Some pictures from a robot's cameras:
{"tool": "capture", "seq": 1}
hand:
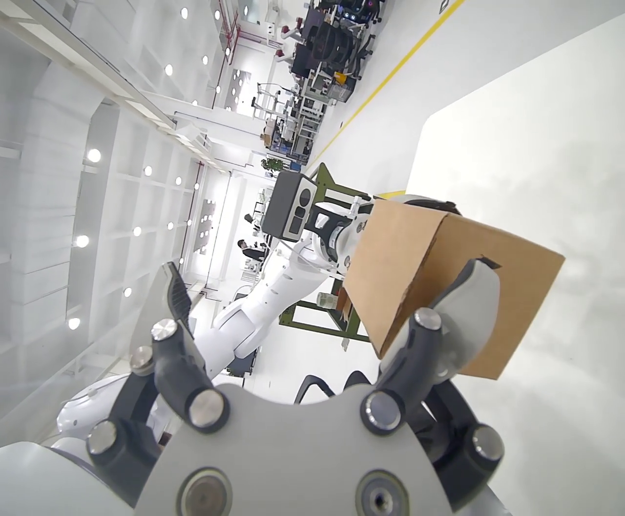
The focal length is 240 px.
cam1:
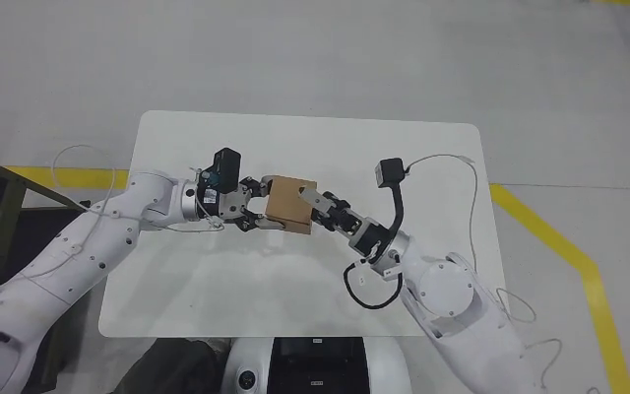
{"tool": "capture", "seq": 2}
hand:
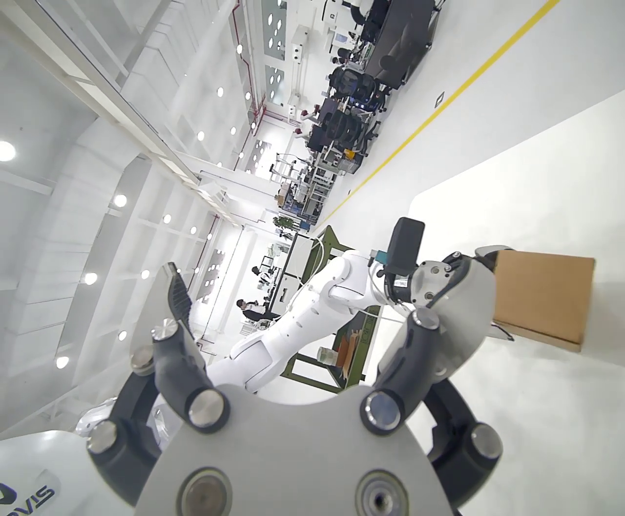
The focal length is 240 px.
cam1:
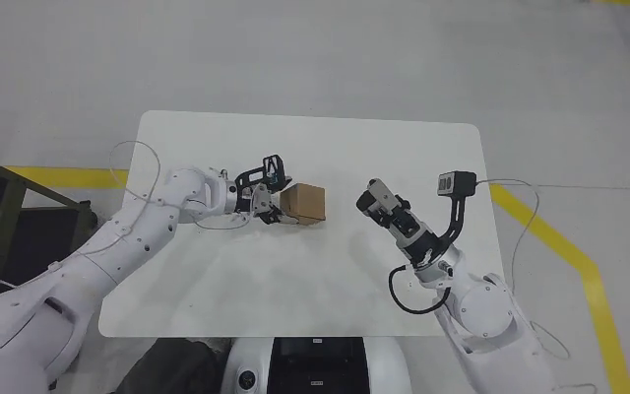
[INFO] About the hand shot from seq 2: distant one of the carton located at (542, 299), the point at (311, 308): the point at (311, 308)
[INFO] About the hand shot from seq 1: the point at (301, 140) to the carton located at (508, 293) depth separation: 4.970 metres
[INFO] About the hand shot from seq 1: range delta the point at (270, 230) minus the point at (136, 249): -4.507 metres
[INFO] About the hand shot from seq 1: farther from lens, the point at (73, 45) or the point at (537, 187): the point at (73, 45)
